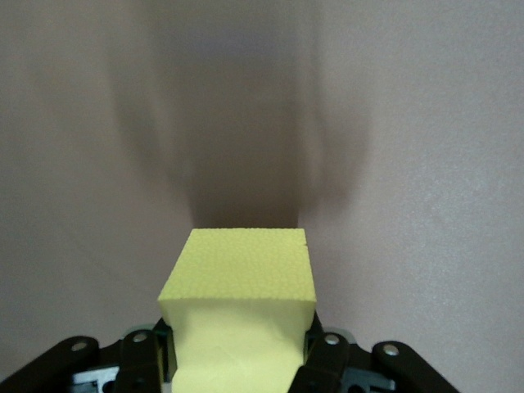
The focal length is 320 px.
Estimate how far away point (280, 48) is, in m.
0.161
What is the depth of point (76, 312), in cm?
28.6
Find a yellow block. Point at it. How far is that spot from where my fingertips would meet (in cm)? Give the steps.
Where the fingertips would meet: at (244, 319), depth ≈ 16.4 cm
Yellow block: at (237, 299), depth ≈ 11.6 cm
Ahead = object depth - fingertip depth = 11.6 - 16.4 = -4.8 cm
Right of the fingertips ≈ 0.1 cm
Down from the fingertips ≈ -2.6 cm
Distance = sqrt(ahead^2 + right^2 + down^2) = sqrt((-4.8)^2 + 0.1^2 + (-2.6)^2) = 5.5 cm
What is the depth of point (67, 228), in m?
0.250
